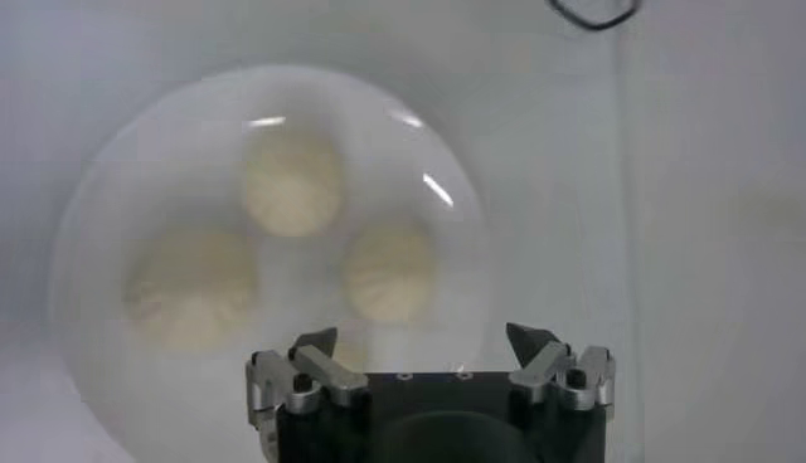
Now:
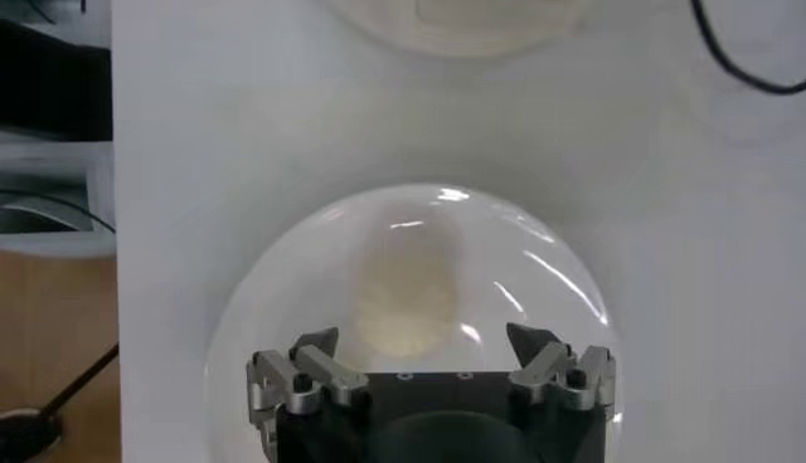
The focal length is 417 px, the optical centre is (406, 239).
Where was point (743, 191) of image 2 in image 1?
[542, 127]
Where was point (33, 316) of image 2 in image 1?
out of view
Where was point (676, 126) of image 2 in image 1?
[493, 73]
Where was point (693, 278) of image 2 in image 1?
[516, 192]
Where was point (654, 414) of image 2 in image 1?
[499, 303]
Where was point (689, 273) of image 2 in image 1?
[513, 188]
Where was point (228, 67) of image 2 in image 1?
out of view
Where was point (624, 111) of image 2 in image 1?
[454, 57]
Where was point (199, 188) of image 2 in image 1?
[33, 80]
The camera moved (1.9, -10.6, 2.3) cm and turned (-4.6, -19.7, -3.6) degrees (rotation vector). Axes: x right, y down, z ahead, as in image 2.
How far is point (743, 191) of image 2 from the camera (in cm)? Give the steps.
Match in image 1: (542, 127)
Lens distortion: small
Without the rotation = (542, 127) rotated by (4.6, 19.7, 3.6) degrees = (747, 78)
Disparity in y = 78 - 191 = -113 px
Pixels from centre = 78 - 239 = -161 px
Depth = (focal length × move down - pixels from centre × move ahead) / disparity = (417 × (-10.6) - (-161) × 2.3) / (-113) = (-4420.2 - (-370.3)) / (-113) = -4049.9 / (-113) = 35.8 cm
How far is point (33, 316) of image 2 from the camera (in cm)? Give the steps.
Match in image 1: out of view, so can't triangulate
Depth ≈ 97.0 cm
